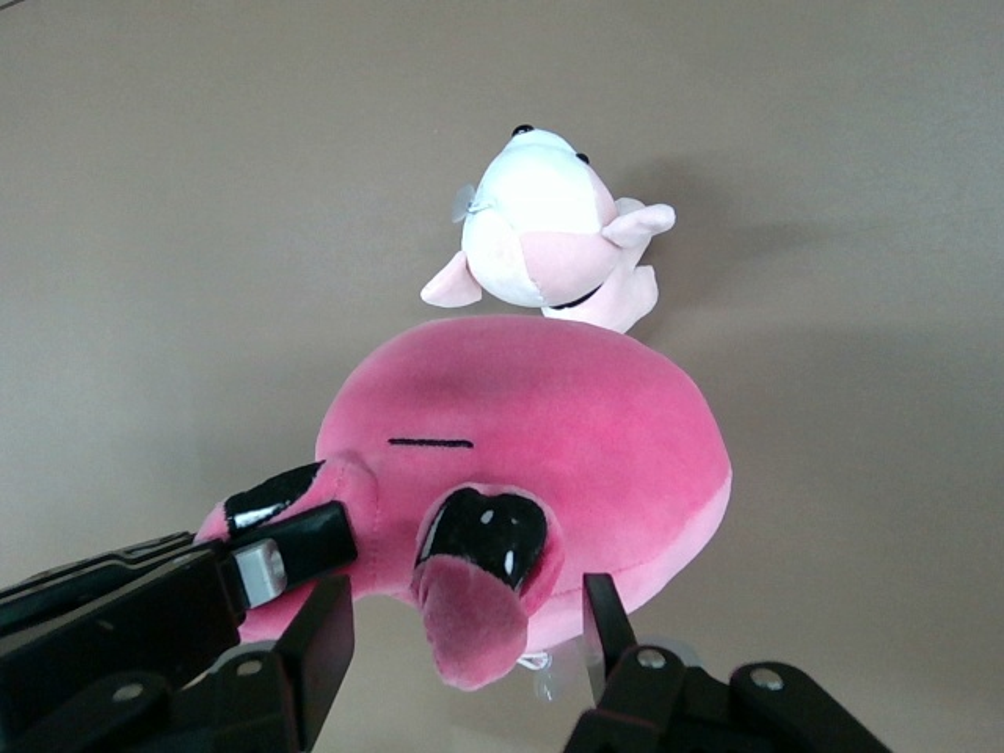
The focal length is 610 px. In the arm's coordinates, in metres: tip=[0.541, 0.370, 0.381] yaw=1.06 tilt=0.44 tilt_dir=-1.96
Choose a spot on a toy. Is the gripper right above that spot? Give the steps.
Toy: at (548, 424)
Where the gripper would land: (465, 599)
Offset right in the image ≈ 0.000 m
Offset up in the image ≈ 0.034 m
Image right, in the arm's axes = (cos(yaw), sin(yaw)) = (cos(1.06), sin(1.06)) = (0.489, 0.872)
Image up, in the arm's axes = (-sin(yaw), cos(yaw)) = (-0.872, 0.489)
Move = offset right × image right + offset up × image up = 0.000 × (0.489, 0.872) + 0.034 × (-0.872, 0.489) = (-0.030, 0.017) m
Goal = tip + move = (0.541, 0.370) + (-0.030, 0.017) = (0.511, 0.387) m
Distance to move = √((-0.030)² + 0.017²) = 0.034 m
Lined up (within 0.02 m)? 0.034 ≥ 0.02, so no
